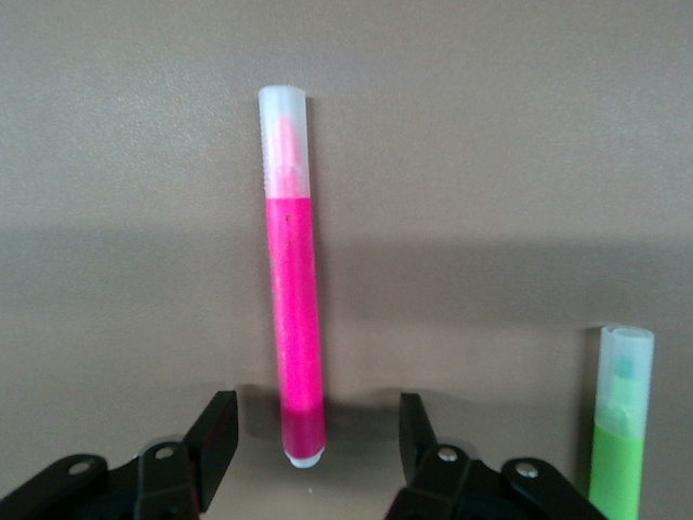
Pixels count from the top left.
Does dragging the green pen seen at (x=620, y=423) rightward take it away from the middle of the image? yes
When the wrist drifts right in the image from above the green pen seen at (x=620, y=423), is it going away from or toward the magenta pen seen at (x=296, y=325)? away from
